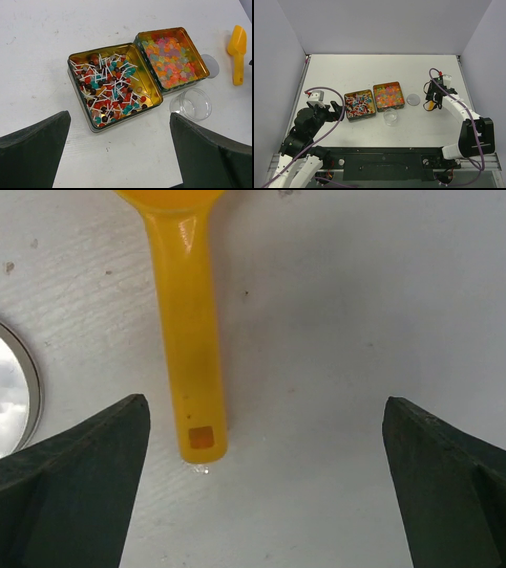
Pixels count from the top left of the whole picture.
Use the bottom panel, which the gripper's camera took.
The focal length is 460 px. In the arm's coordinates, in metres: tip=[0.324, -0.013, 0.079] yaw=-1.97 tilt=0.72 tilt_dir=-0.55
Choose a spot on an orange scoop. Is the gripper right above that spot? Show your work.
Orange scoop: at (188, 308)
Going straight down, the gripper lands at: (245, 361)
Offset right in the image ≈ -0.026 m
Offset up in the image ≈ 0.028 m
Image right, in the arm's axes = (cos(yaw), sin(yaw)) = (cos(-1.97), sin(-1.97)) = (-0.389, -0.921)
Image up, in the arm's axes = (-sin(yaw), cos(yaw)) = (0.921, -0.389)
Move = offset right * image right + offset up * image up = -0.026 * (-0.389, -0.921) + 0.028 * (0.921, -0.389) = (0.036, 0.013) m
Target = tip + move = (0.324, -0.013) + (0.036, 0.013) = (0.360, 0.000) m
Length of the move = sqrt(0.036^2 + 0.013^2) = 0.038 m
Lined up (within 0.02 m)? 0.038 >= 0.02, so no
